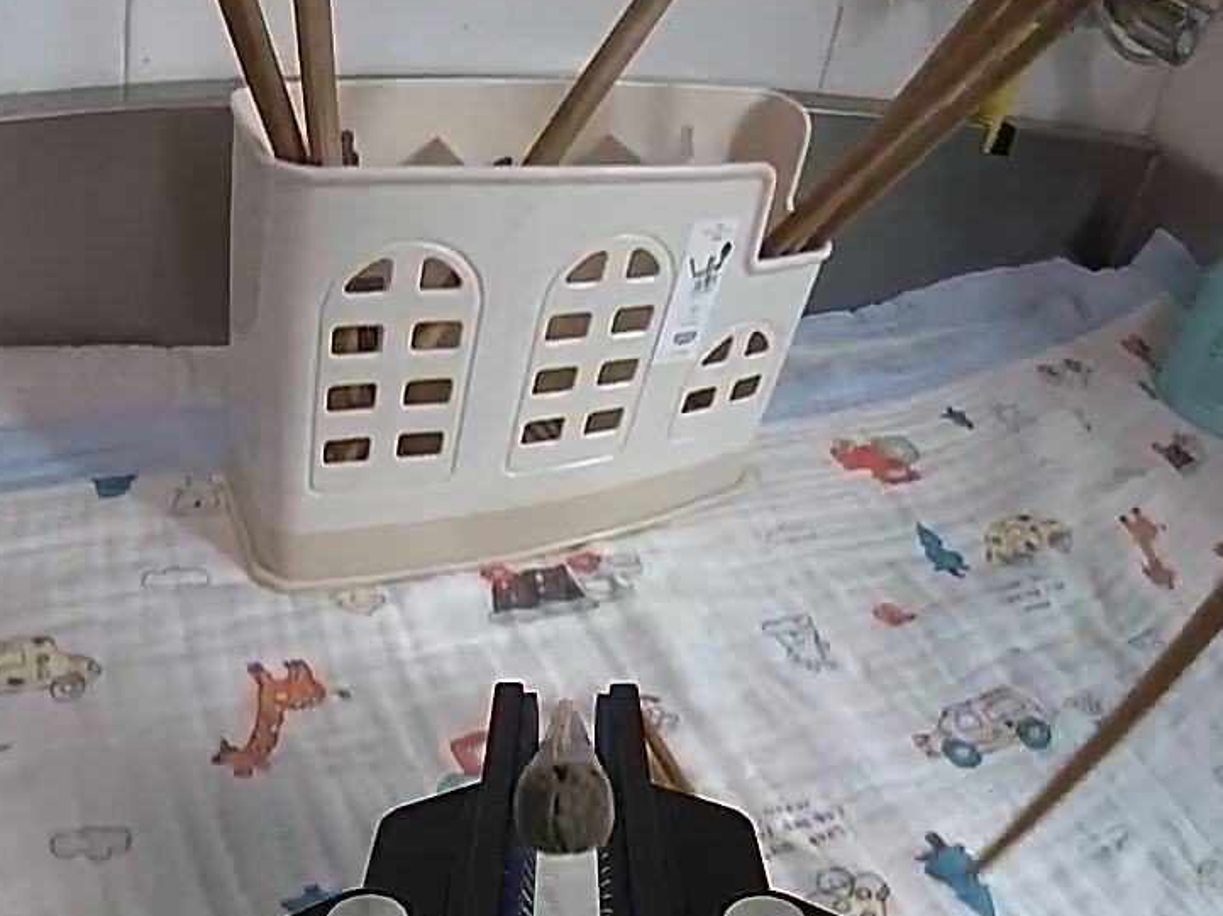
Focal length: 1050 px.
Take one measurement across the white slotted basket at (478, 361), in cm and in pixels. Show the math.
Actual size ≈ 15.5 cm
Edges: (528, 82), (528, 556)
Size in the image = 556 - 82 = 474 px
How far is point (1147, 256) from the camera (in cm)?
62.3
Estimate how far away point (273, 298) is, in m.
0.26
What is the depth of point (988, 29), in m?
0.24
